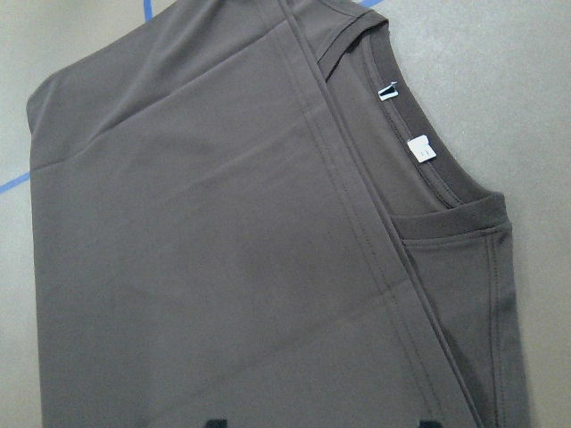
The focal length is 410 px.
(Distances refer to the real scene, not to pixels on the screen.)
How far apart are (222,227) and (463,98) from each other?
0.201 m

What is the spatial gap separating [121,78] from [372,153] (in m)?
0.297

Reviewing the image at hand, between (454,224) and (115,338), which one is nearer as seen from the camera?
(454,224)

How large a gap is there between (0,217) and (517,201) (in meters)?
0.495

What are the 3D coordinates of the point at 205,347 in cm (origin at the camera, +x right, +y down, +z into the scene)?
(-5.9, 9.9, 30.2)

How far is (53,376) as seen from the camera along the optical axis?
1.143 ft

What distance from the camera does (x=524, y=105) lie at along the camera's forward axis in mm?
268

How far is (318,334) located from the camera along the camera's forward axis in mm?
274

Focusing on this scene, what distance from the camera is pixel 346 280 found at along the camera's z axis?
0.278 metres

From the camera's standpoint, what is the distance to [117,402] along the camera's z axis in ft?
1.035

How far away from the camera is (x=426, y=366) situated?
243 millimetres

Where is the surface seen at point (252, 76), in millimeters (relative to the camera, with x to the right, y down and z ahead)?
(-30, -122, 368)

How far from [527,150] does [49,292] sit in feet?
1.334

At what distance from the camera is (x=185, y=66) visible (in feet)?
1.336

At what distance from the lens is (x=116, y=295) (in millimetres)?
350

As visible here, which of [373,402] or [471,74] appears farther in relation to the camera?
[471,74]

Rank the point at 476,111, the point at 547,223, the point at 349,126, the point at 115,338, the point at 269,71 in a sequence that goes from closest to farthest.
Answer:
1. the point at 547,223
2. the point at 476,111
3. the point at 349,126
4. the point at 115,338
5. the point at 269,71

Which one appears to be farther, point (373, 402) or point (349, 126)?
point (349, 126)

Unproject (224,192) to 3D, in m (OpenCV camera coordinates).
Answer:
(-0.051, -0.017, 0.341)

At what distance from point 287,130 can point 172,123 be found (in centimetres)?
12.3

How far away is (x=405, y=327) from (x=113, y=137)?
330 millimetres

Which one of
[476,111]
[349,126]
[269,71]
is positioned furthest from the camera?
[269,71]

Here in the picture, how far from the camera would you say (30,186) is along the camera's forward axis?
0.445 metres
